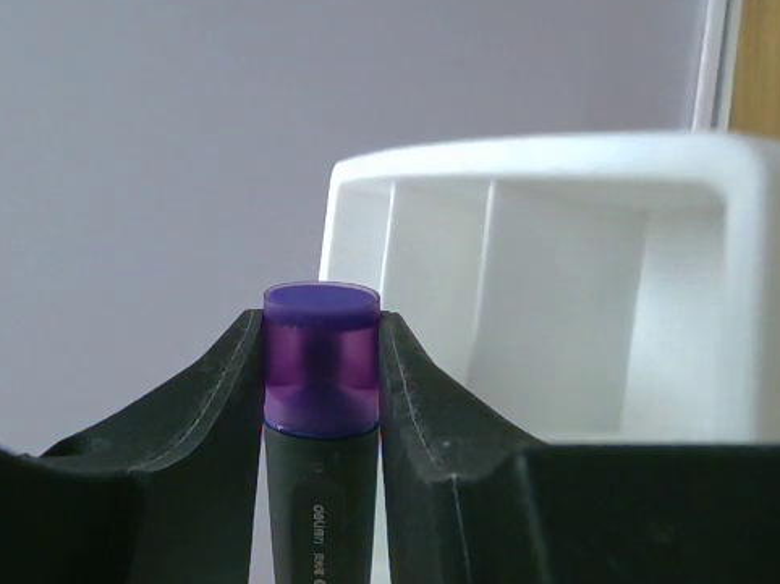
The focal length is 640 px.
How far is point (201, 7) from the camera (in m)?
0.356
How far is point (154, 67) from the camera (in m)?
0.351
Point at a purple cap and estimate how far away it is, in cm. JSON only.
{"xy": [321, 322], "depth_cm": 12.8}
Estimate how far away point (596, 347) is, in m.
0.162
